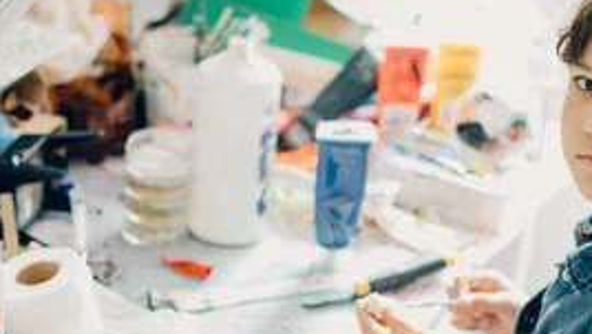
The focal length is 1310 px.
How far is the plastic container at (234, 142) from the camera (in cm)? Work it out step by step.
Edge pixels: (242, 37), (221, 246)
Physical size ~ 22.8 cm
Size in pixels = sqrt((242 - 221)**2 + (246 - 37)**2) = 210 px
Distance = focal length * physical size / size in pixels = 1310 * 22.8 / 210 = 142.2 cm
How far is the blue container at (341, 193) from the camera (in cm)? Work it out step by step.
Edge pixels: (346, 119), (344, 249)
Physical size ~ 14.3 cm
Size in pixels = sqrt((346 - 344)**2 + (249 - 119)**2) = 130 px
Distance = focal length * physical size / size in pixels = 1310 * 14.3 / 130 = 144.1 cm
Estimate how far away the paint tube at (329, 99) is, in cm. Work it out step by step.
Edge pixels: (374, 54), (283, 150)
Physical size ~ 17.2 cm
Size in pixels = sqrt((374 - 283)**2 + (150 - 54)**2) = 132 px
Distance = focal length * physical size / size in pixels = 1310 * 17.2 / 132 = 170.7 cm
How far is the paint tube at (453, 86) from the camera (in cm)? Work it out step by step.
Edge pixels: (459, 42), (446, 132)
Physical size ~ 11.4 cm
Size in pixels = sqrt((459 - 446)**2 + (132 - 42)**2) = 91 px
Distance = focal length * physical size / size in pixels = 1310 * 11.4 / 91 = 164.1 cm
